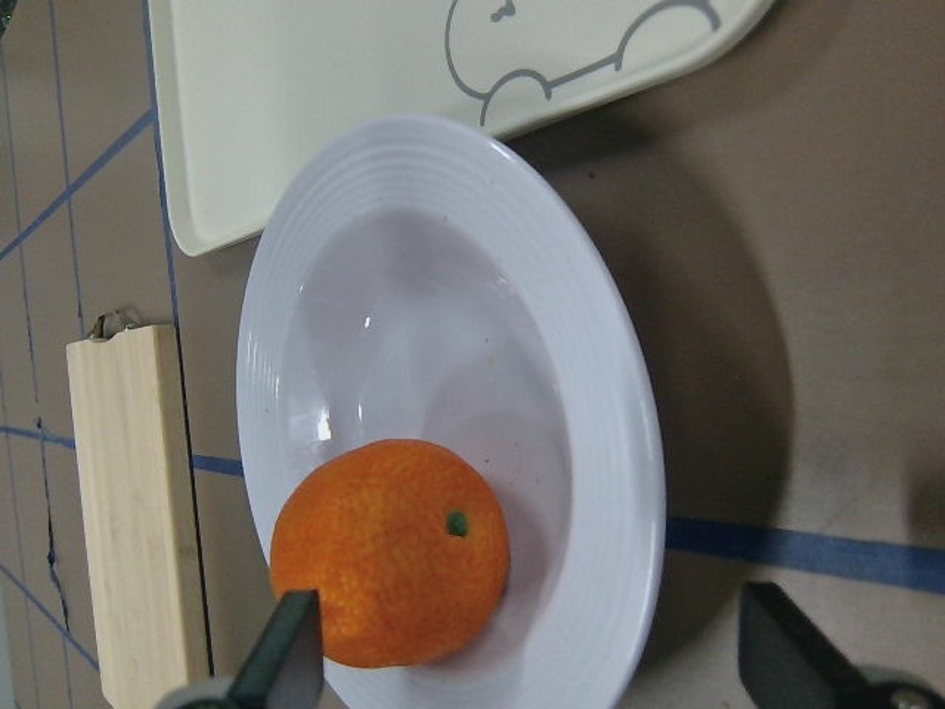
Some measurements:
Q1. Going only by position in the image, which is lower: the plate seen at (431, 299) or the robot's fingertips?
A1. the robot's fingertips

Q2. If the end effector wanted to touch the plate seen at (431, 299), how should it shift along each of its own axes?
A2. 0.029 m to the left, then 0.070 m up, then 0.099 m forward

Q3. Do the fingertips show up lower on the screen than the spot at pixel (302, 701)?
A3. no

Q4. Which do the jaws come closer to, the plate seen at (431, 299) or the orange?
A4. the orange

